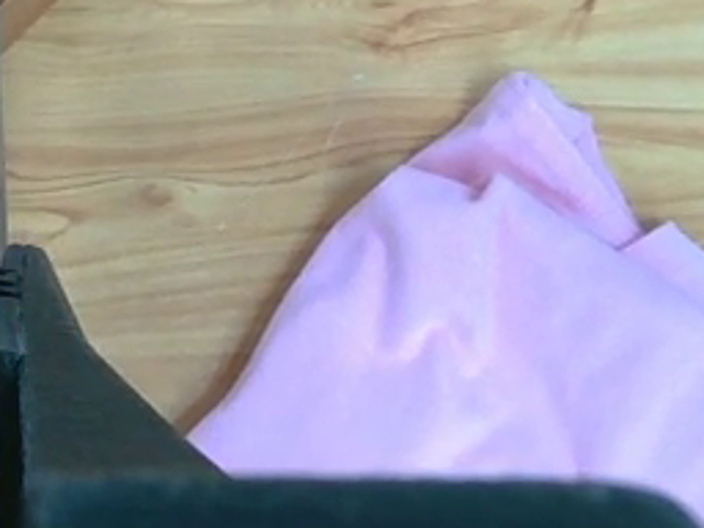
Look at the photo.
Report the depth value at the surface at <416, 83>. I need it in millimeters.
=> 432 millimeters.
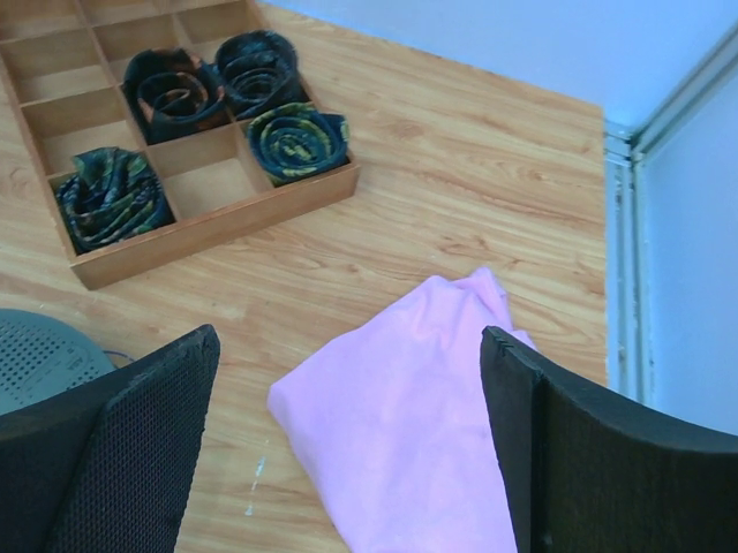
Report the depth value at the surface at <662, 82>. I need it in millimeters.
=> 601 millimeters.
